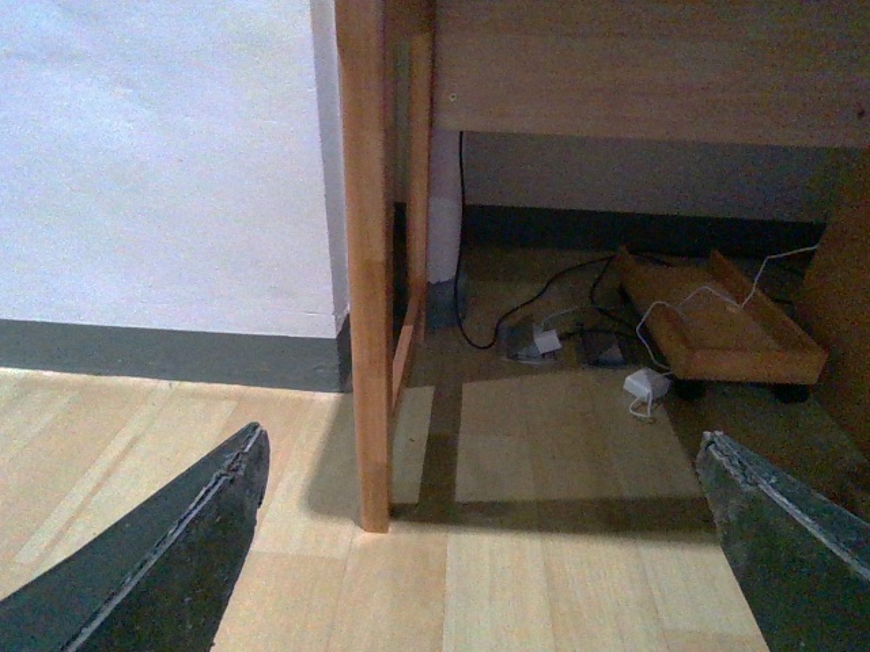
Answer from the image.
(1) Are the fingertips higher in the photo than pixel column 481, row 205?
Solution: no
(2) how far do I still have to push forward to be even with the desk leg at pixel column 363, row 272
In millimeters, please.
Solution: 368 millimeters
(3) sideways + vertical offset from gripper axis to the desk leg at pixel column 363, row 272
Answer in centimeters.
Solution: 7.1 centimeters left, 12.5 centimeters down
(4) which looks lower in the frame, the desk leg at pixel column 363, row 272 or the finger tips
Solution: the finger tips
